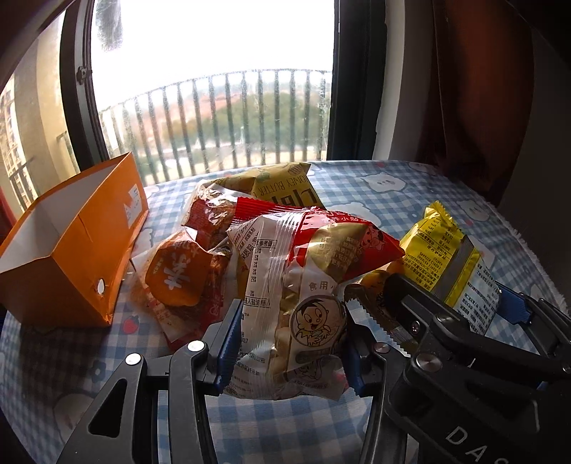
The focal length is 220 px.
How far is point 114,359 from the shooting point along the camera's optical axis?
0.152 metres

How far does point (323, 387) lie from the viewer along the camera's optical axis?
3.44 inches

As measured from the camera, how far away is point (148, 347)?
0.559 feet

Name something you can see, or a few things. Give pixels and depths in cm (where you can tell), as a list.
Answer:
- yellow chip bag (282, 185): 22.7 cm
- red bag (303, 285): 8.3 cm
- open orange box (75, 250)

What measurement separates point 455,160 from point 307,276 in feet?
1.837

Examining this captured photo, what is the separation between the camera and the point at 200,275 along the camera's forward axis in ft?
0.601

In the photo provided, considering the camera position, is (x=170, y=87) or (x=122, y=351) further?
(x=170, y=87)

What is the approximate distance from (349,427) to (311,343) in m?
0.122

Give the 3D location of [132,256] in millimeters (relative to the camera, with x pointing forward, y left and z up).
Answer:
(258, 222, -10)

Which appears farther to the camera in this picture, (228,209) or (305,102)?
(305,102)

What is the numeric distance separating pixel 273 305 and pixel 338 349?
3.4cm

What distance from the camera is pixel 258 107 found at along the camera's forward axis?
163.9 cm

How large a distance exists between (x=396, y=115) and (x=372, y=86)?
4.30 inches

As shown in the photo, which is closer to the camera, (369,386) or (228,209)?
(369,386)

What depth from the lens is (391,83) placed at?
1.326 feet

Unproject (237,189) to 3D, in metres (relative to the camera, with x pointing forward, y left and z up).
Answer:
(0.242, 0.059, 0.068)

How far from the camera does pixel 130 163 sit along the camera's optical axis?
254mm

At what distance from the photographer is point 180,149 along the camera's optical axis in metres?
1.735
